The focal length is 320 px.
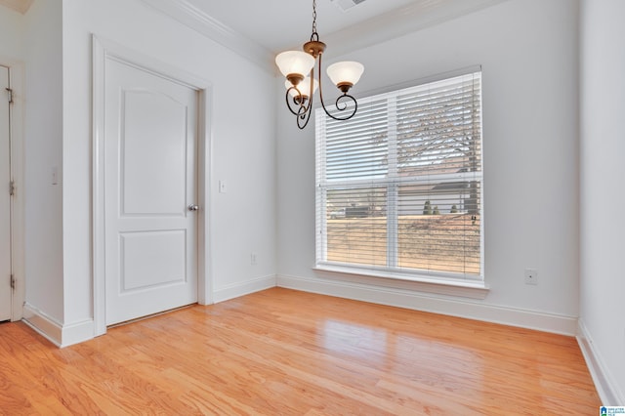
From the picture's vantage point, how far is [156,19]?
100 inches

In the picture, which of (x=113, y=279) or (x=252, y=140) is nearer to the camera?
(x=113, y=279)

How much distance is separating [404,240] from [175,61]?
8.19 ft

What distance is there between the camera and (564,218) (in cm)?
219

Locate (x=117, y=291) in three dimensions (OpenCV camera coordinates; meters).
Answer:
(-1.44, 0.62, 2.38)

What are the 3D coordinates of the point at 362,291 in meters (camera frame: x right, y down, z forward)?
(0.48, 0.80, 3.06)

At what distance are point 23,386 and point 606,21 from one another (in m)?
3.26

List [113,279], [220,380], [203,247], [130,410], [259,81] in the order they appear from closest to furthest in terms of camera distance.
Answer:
[130,410]
[220,380]
[113,279]
[203,247]
[259,81]

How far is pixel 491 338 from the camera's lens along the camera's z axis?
7.04 feet

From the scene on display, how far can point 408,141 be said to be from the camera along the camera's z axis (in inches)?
111

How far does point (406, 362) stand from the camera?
1.80 meters

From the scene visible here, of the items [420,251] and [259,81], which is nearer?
[420,251]

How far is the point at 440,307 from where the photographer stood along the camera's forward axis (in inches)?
104

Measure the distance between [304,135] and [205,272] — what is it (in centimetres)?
173

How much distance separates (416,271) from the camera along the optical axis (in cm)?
280

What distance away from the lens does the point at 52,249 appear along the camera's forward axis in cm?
216

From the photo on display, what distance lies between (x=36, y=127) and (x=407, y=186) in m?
2.92

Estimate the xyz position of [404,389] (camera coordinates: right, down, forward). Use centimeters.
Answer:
(44, 86, 153)

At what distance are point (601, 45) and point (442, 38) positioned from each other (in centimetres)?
127

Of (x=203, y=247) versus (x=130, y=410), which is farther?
(x=203, y=247)

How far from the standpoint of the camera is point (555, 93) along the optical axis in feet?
7.25

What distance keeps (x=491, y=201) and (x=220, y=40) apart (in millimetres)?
2776

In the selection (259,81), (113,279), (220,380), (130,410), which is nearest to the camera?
(130,410)
